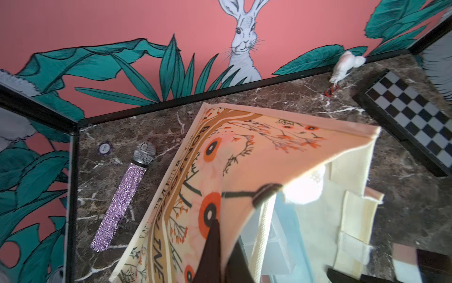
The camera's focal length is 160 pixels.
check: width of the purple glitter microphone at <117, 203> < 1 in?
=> No
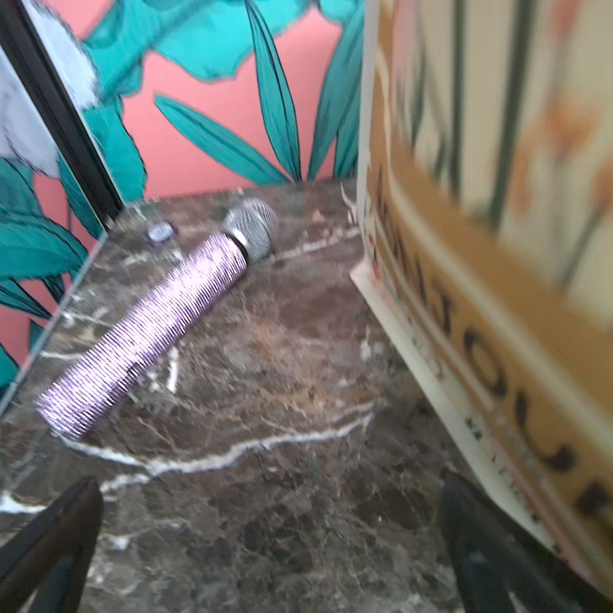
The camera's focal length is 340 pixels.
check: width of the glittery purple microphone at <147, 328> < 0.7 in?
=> No
